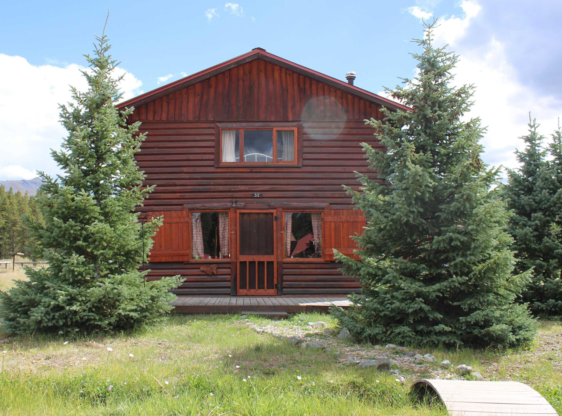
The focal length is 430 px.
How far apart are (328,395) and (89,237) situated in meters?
4.94

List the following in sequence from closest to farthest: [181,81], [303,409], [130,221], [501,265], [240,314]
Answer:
[303,409], [501,265], [130,221], [240,314], [181,81]

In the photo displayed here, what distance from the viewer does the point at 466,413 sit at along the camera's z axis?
3.72 metres

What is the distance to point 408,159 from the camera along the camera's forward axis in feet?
21.1

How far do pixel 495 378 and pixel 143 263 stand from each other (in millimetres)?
6027

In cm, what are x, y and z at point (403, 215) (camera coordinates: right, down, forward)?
(180, 12, 631)

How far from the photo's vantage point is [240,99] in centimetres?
1153

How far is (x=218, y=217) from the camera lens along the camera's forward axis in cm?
1129

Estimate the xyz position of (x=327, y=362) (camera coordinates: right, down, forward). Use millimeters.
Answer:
(588, 1955, 5415)

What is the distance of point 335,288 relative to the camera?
36.9 feet

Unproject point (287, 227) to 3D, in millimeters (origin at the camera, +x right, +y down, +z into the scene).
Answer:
(171, 509, 11286)

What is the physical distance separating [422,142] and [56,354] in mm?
6090

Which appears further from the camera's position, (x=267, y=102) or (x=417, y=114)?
(x=267, y=102)

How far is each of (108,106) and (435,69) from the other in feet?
18.4

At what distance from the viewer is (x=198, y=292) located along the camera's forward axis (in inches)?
440

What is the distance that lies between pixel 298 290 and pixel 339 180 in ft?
10.1

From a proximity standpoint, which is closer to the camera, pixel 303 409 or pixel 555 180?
pixel 303 409

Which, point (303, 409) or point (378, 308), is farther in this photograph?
point (378, 308)

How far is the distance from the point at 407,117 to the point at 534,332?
12.4 ft

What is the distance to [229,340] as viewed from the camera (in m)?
6.59

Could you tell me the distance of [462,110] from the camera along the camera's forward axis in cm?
683

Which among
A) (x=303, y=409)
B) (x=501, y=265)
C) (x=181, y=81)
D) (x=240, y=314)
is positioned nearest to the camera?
(x=303, y=409)

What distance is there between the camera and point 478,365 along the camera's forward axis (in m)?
5.38
